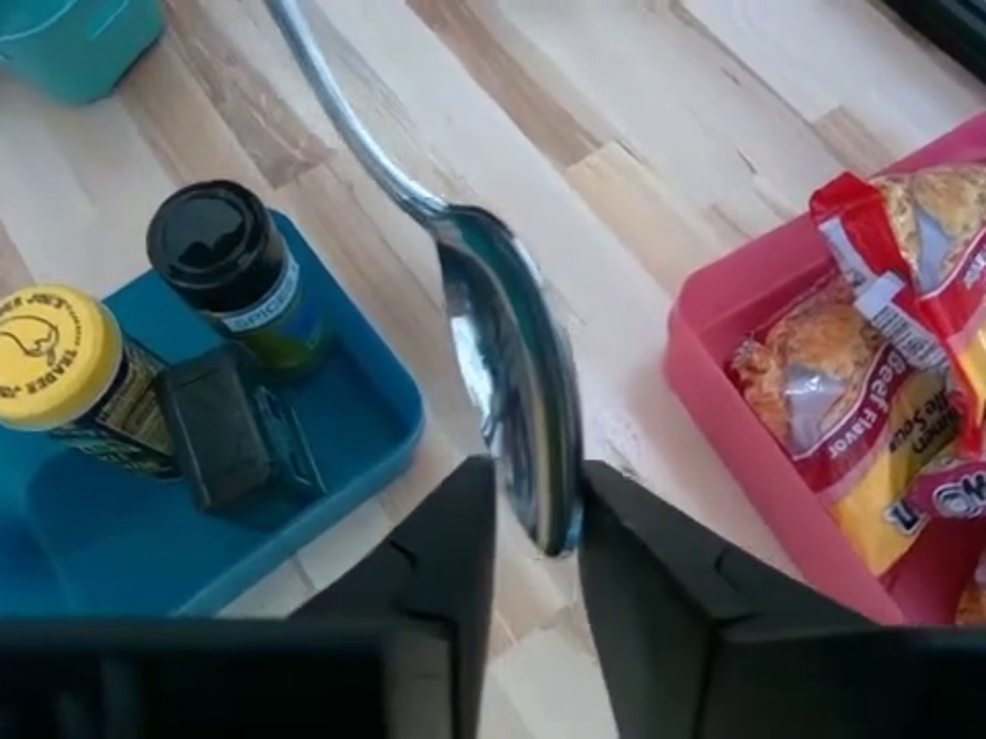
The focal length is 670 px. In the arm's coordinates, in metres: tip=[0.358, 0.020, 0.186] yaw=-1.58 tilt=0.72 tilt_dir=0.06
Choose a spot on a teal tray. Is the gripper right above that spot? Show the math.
Teal tray: at (44, 534)
Spot straight below the gripper: (539, 485)
Gap right in the picture: about -0.222 m
Gap up in the picture: about 0.015 m, ignoring height (the point only appears below the landing spot because of the viewpoint)
Picture right, in the arm's axes = (cos(yaw), sin(yaw)) = (cos(-1.58), sin(-1.58)) = (-0.009, -1.000)
Picture up, in the arm's axes = (-sin(yaw), cos(yaw)) = (1.000, -0.009)
Move = gap right * picture right + gap up * picture up = -0.222 * (-0.009, -1.000) + 0.015 * (1.000, -0.009) = (0.017, 0.222) m
Target = tip + move = (0.358, 0.020) + (0.017, 0.222) = (0.375, 0.242) m
Length of the move = sqrt(0.017^2 + 0.222^2) = 0.223 m
Lined up (within 0.02 m)? 0.223 >= 0.02, so no
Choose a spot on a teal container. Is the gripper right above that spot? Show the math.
Teal container: at (66, 44)
Spot straight below the gripper: (539, 485)
Gap right in the picture: about -0.234 m
Gap up in the picture: about 0.260 m
Picture right, in the arm's axes = (cos(yaw), sin(yaw)) = (cos(-1.58), sin(-1.58)) = (-0.009, -1.000)
Picture up, in the arm's axes = (-sin(yaw), cos(yaw)) = (1.000, -0.009)
Move = gap right * picture right + gap up * picture up = -0.234 * (-0.009, -1.000) + 0.260 * (1.000, -0.009) = (0.262, 0.232) m
Target = tip + move = (0.358, 0.020) + (0.262, 0.232) = (0.620, 0.252) m
Length of the move = sqrt(0.262^2 + 0.232^2) = 0.350 m
Lined up (within 0.02 m)? 0.350 >= 0.02, so no
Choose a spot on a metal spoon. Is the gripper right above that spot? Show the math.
Metal spoon: at (518, 411)
Spot straight below the gripper: (539, 485)
Gap right in the picture: about -0.003 m
Gap up in the picture: about 0.011 m
Picture right, in the arm's axes = (cos(yaw), sin(yaw)) = (cos(-1.58), sin(-1.58)) = (-0.009, -1.000)
Picture up, in the arm's axes = (-sin(yaw), cos(yaw)) = (1.000, -0.009)
Move = gap right * picture right + gap up * picture up = -0.003 * (-0.009, -1.000) + 0.011 * (1.000, -0.009) = (0.011, 0.003) m
Target = tip + move = (0.358, 0.020) + (0.011, 0.003) = (0.369, 0.023) m
Length of the move = sqrt(0.011^2 + 0.003^2) = 0.011 m
Lined up (within 0.02 m)? 0.011 < 0.02, so yes
